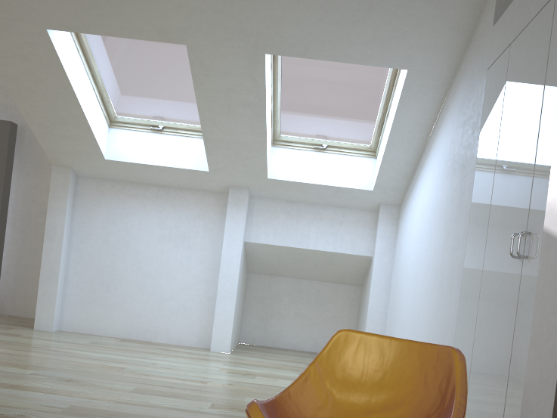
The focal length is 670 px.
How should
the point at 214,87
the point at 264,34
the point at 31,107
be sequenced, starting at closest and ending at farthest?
the point at 264,34 → the point at 214,87 → the point at 31,107

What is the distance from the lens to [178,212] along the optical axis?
715 cm

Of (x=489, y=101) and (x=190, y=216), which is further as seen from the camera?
(x=190, y=216)

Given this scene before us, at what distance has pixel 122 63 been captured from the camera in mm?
6054

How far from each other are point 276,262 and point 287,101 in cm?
202

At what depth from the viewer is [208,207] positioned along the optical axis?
7138 mm

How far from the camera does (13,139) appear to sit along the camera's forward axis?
797 centimetres

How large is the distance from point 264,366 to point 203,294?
4.10ft

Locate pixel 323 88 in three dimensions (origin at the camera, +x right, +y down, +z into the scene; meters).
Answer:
(0.39, -1.05, 5.99)

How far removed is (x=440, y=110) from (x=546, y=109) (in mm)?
2571

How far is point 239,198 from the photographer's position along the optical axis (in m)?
6.96

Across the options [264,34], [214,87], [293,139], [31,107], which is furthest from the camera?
[293,139]

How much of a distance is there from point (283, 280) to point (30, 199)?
3.16 metres

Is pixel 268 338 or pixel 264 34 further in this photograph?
pixel 268 338

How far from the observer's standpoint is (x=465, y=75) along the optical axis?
4.69 m

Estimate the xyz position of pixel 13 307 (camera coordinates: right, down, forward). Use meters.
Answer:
(-3.15, 1.17, 7.97)

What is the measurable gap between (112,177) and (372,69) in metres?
3.02

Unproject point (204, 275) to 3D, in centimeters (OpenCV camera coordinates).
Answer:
(-78, 70, 707)

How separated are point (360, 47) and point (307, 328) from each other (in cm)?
388

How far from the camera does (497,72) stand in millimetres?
3820

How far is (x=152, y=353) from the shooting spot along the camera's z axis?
20.3ft

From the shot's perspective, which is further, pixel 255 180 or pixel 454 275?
pixel 255 180

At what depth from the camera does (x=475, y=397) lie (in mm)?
3296
